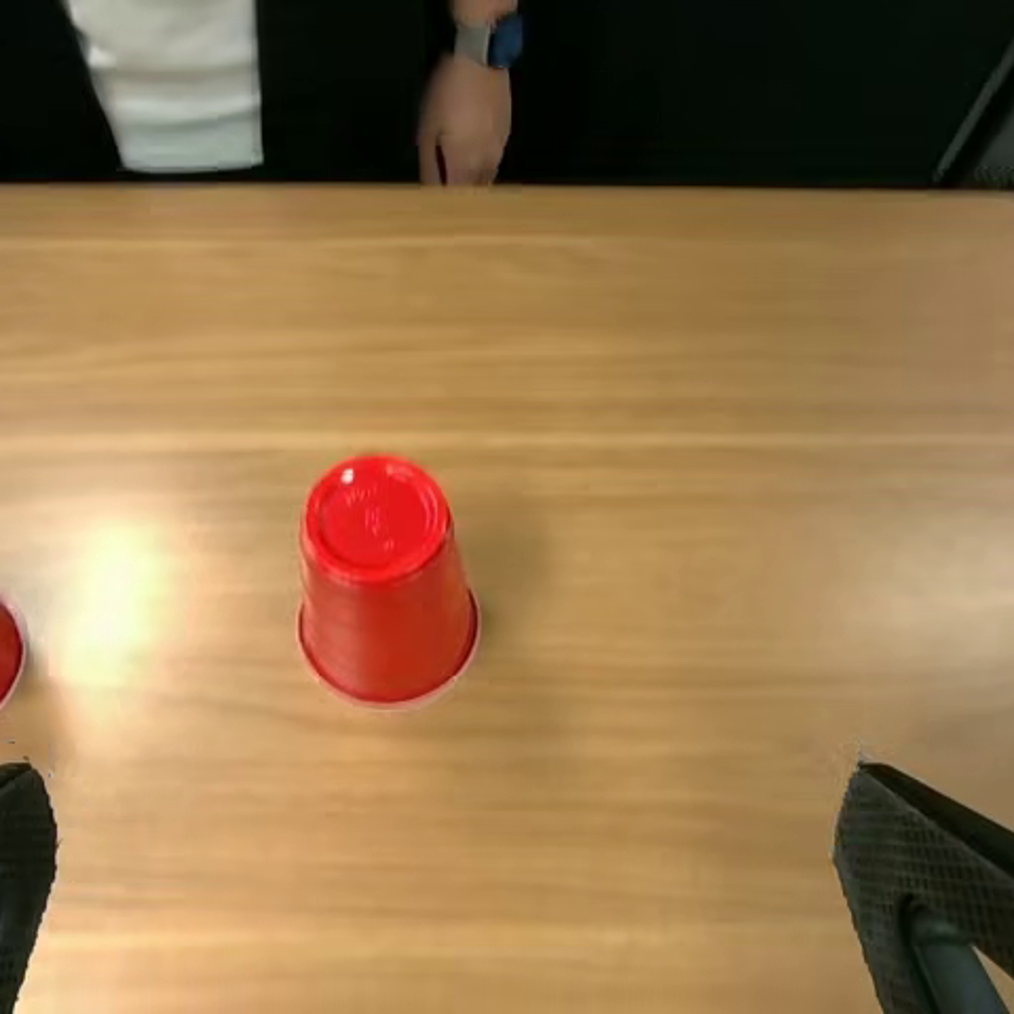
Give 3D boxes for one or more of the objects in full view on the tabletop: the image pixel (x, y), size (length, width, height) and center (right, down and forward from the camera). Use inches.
- red plastic cup: [387, 615]; [3.0, 3.0, 4.5]; [-2.1, 1.8, 15.1] in

